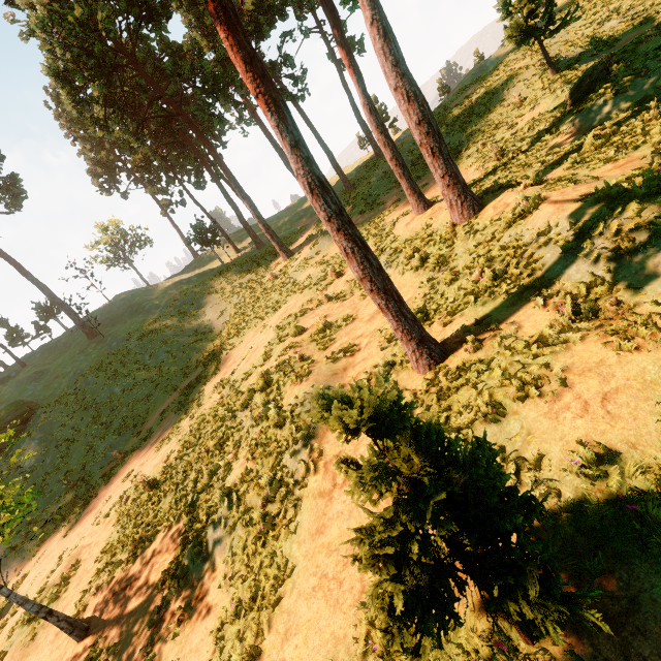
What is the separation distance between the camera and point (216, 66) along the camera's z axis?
26188mm

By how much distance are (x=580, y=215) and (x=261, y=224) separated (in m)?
24.4

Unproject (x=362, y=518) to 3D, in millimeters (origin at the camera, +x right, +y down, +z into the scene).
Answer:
(566, 3386, 5938)

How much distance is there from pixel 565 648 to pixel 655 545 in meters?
1.38

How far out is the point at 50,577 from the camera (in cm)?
1507

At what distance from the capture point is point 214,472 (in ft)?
35.8

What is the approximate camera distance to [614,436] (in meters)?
4.22

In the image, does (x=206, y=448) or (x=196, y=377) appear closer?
(x=206, y=448)

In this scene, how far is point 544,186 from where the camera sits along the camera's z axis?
30.6ft

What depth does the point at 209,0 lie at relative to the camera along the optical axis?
5246 mm

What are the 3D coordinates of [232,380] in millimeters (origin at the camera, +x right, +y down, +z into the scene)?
(-4672, 2398, 15820)

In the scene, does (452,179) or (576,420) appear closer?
(576,420)

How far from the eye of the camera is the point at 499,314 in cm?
753

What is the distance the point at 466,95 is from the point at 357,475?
105 feet

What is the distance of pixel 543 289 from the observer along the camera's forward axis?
22.8 feet

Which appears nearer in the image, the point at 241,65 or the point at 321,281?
the point at 241,65

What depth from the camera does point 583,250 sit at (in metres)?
6.62

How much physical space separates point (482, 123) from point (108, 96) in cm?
2621

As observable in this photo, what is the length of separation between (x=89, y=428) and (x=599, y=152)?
110 ft

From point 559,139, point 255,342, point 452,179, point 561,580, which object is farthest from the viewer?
point 255,342

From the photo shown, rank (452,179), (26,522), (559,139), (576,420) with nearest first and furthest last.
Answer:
(576,420) → (452,179) → (559,139) → (26,522)

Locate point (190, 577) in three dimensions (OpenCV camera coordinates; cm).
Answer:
(-369, 653, 872)

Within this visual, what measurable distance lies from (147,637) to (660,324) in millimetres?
12664
